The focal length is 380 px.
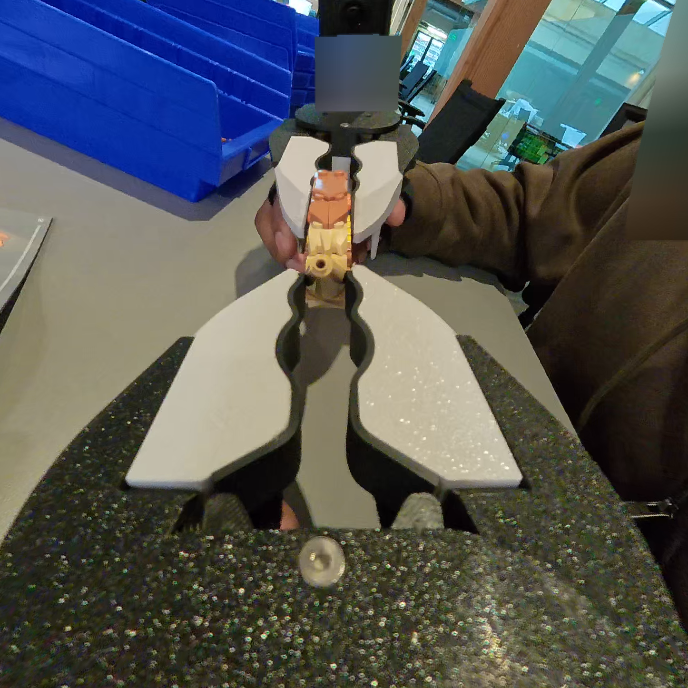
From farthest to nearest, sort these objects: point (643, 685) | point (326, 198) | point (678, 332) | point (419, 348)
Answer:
point (678, 332) > point (326, 198) > point (419, 348) > point (643, 685)

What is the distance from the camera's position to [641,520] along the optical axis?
0.26 m

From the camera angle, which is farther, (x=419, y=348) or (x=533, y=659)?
(x=419, y=348)

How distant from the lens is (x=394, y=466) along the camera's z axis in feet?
0.23

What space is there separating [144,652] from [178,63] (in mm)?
544

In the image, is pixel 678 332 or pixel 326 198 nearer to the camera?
pixel 326 198

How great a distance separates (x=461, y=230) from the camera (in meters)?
0.40

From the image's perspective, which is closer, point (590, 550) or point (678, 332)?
point (590, 550)

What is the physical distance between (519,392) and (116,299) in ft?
0.71

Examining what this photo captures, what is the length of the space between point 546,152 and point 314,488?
5766 millimetres

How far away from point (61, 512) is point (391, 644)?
2.01 inches

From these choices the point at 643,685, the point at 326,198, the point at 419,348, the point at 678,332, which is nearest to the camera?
the point at 643,685

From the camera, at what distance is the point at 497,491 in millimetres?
67

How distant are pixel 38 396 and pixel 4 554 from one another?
13.4cm

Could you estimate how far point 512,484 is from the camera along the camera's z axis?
0.222 ft

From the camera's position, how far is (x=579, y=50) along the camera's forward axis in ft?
13.34

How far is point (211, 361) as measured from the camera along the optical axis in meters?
0.09

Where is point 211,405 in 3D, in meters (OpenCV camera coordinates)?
(-0.027, 0.012, 0.077)

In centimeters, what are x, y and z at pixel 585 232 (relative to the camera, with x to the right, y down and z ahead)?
(23.9, -11.4, 38.3)

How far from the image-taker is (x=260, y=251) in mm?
308

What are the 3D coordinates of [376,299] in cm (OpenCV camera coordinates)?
(0.9, -1.3, 10.8)

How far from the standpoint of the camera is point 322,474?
0.19m
